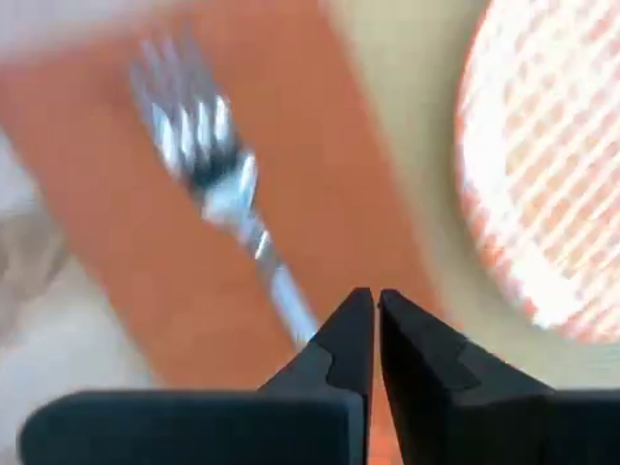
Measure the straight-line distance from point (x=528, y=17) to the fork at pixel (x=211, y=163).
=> 0.187m
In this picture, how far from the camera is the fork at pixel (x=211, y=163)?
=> 0.178m
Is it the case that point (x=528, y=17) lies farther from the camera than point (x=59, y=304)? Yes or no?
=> yes
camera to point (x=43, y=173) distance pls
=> 0.162m
